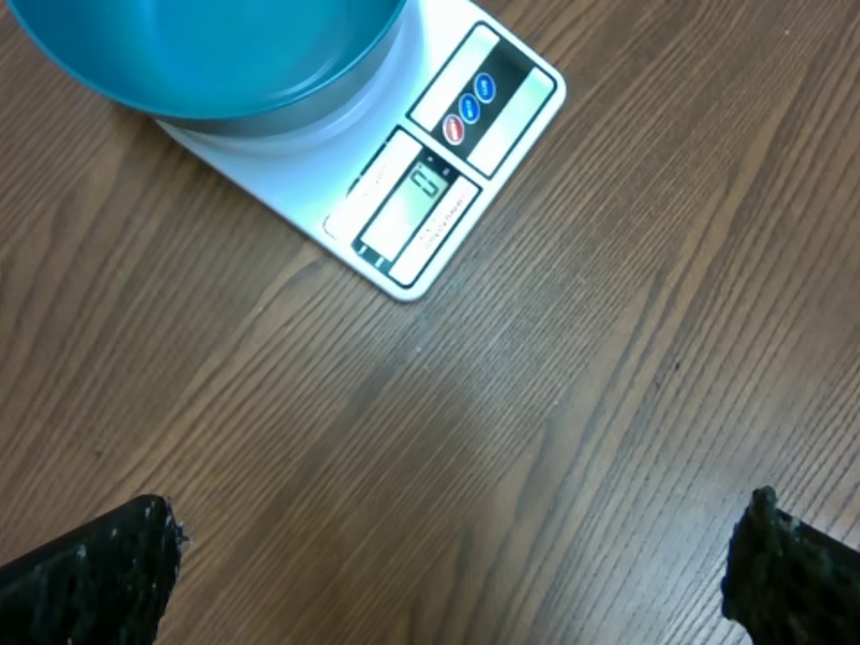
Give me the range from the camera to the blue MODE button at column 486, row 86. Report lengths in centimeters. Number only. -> 31
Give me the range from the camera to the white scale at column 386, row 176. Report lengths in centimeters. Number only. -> 30
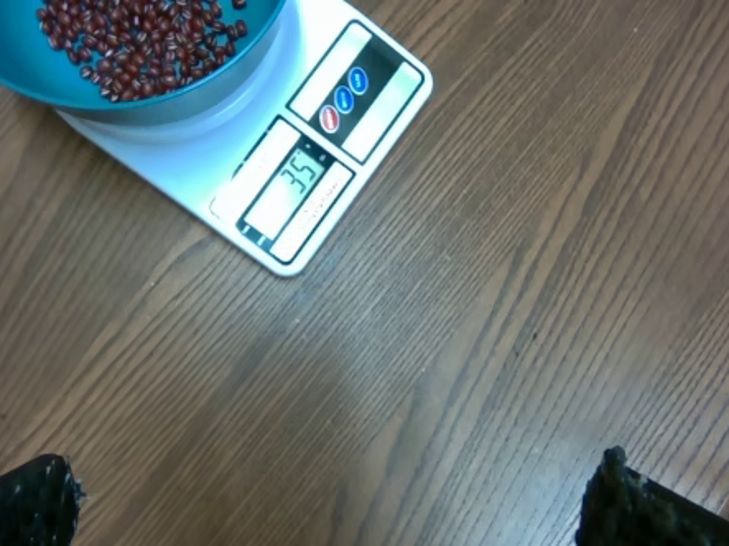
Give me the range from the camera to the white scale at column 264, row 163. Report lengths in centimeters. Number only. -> 30
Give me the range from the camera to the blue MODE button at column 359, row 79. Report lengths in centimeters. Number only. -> 31
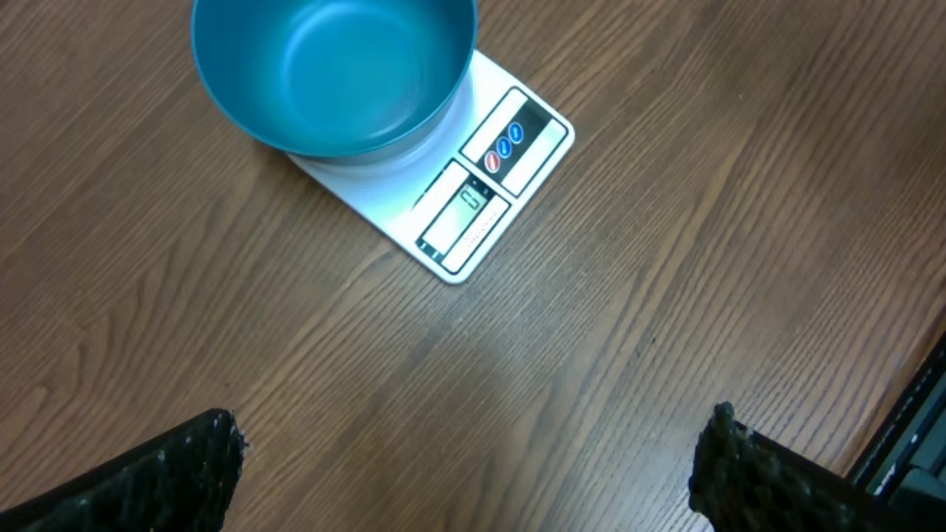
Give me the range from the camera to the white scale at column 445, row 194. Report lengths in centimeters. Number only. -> 35
